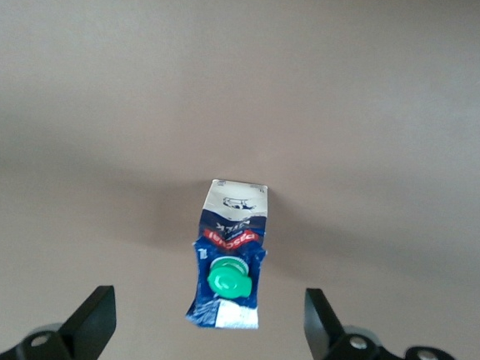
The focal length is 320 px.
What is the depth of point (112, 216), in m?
0.467
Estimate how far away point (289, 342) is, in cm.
49.9
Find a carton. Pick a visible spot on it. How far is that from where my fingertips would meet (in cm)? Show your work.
Where the fingertips would meet: pixel (213, 296), depth ≈ 16.4 cm
Carton: pixel (230, 228), depth ≈ 30.3 cm
Ahead = object depth - fingertip depth = 30.3 - 16.4 = 13.9 cm
Right of the fingertips ≈ 0.7 cm
Down from the fingertips ≈ -1.3 cm
Straight-line distance = √(ahead² + right² + down²) = √(13.9² + 0.7² + (-1.3)²) = 14.0 cm
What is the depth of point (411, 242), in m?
0.442
